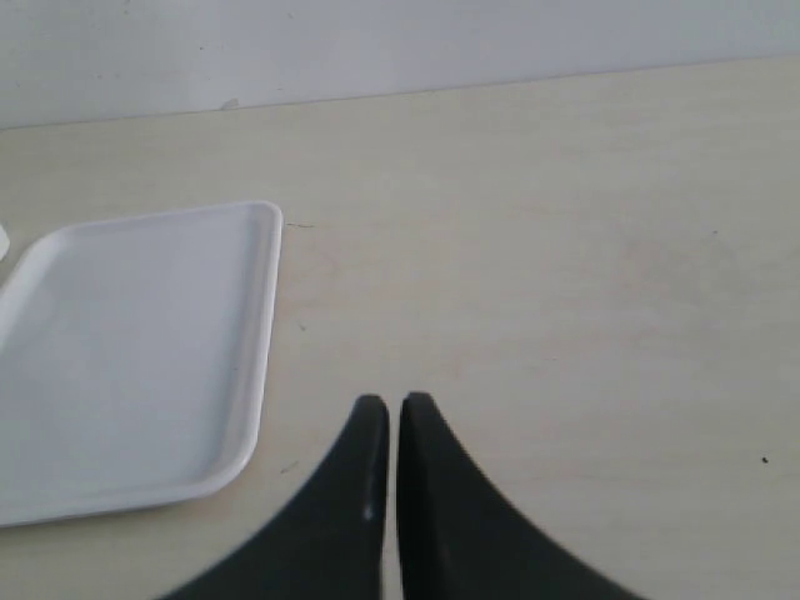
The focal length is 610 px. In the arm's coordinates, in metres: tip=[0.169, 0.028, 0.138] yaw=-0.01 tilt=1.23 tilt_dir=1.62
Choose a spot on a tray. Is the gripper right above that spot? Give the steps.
Tray: pixel (126, 339)
Spot straight below the gripper: below the picture
Offset right in the picture ~ -0.195 m
Offset up in the picture ~ 0.203 m
Picture right, in the arm's axes = (cos(yaw), sin(yaw)) = (cos(-0.01), sin(-0.01)) = (1.000, -0.010)
Picture up, in the arm's axes = (-sin(yaw), cos(yaw)) = (0.010, 1.000)
Move = offset right * picture right + offset up * picture up = -0.195 * (1.000, -0.010) + 0.203 * (0.010, 1.000) = (-0.193, 0.205) m
Target = tip + move = (0.169, 0.028) + (-0.193, 0.205) = (-0.024, 0.233) m
Length of the move = sqrt((-0.193)**2 + 0.205**2) = 0.282 m
Lined up (within 0.02 m)? 0.282 >= 0.02, so no
